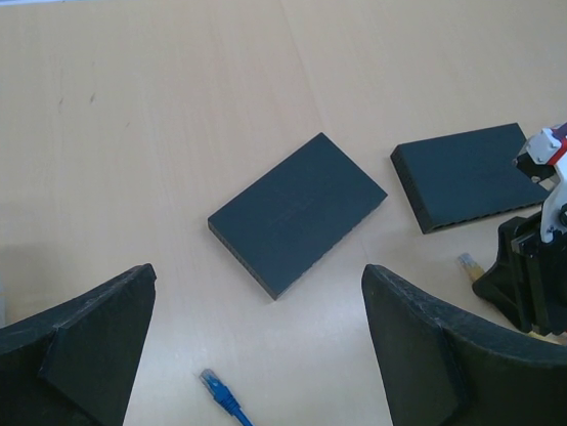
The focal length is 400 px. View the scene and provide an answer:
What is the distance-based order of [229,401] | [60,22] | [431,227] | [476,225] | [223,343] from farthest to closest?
[60,22], [476,225], [431,227], [223,343], [229,401]

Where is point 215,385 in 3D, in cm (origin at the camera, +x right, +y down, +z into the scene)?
(-5.9, 14.8, 33.7)

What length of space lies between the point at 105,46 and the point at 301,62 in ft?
0.776

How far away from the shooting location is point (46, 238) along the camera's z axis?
0.375 meters

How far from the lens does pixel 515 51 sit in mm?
564

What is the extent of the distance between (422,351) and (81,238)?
0.367 m

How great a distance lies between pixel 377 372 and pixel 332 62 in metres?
0.367

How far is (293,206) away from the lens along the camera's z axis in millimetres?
399

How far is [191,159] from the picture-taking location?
0.430 m

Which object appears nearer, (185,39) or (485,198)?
(485,198)

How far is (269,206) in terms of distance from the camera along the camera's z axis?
396 millimetres

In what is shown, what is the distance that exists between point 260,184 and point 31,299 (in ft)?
0.776

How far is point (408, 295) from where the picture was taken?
0.108 m

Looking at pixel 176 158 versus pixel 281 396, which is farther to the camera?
pixel 176 158

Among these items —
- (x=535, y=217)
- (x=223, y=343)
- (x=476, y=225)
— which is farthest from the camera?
(x=476, y=225)

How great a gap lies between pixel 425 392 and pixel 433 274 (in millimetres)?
344

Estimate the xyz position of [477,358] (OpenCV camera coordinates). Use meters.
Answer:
(0.033, 0.025, 0.068)

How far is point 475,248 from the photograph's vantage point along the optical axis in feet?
1.415

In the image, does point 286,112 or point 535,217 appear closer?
point 535,217

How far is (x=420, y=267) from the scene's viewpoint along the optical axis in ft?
1.358

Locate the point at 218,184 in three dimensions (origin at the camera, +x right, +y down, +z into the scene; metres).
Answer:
(-0.069, -0.029, 0.423)

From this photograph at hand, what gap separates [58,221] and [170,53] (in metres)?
0.239

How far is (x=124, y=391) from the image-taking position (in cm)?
11.8
